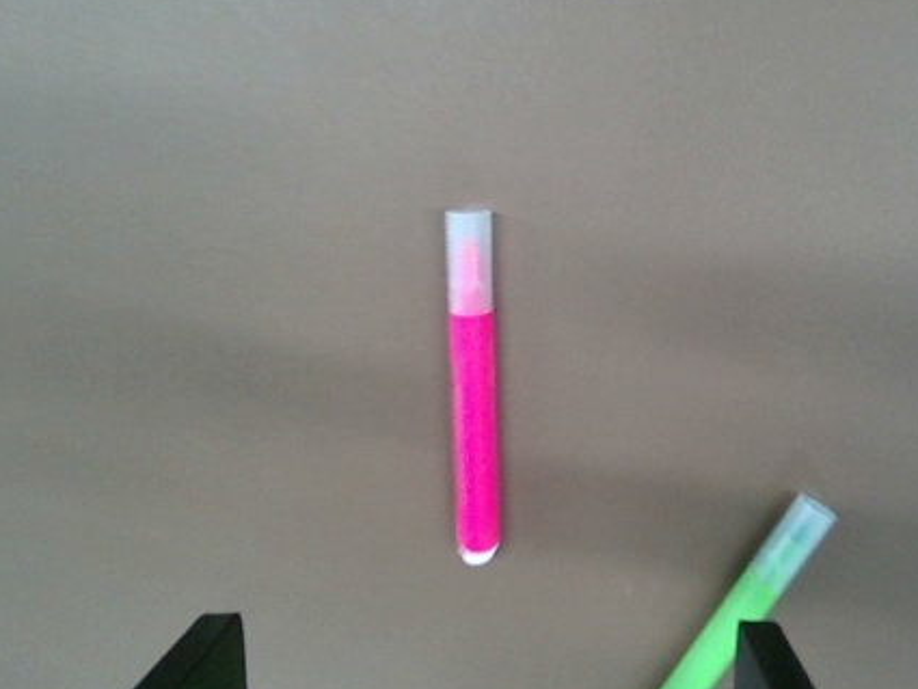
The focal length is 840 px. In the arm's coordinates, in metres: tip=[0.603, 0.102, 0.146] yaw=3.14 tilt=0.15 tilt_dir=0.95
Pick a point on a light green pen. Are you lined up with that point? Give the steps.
Light green pen: pixel (804, 525)
Spot straight below the gripper: (555, 403)
Error right in the picture ≈ 0.090 m
Error up in the picture ≈ -0.044 m
Picture right, in the arm's axes = (cos(yaw), sin(yaw)) = (cos(3.14), sin(3.14)) = (-1.000, 0.002)
Picture up, in the arm's axes = (-sin(yaw), cos(yaw)) = (-0.002, -1.000)
Move = error right * picture right + error up * picture up = 0.090 * (-1.000, 0.002) + (-0.044) * (-0.002, -1.000) = (-0.090, 0.044) m
Goal = tip + move = (0.603, 0.102) + (-0.090, 0.044) = (0.513, 0.146) m
Distance to move = sqrt((-0.090)^2 + 0.044^2) = 0.100 m
Lined up (within 0.02 m)? 0.100 >= 0.02, so no
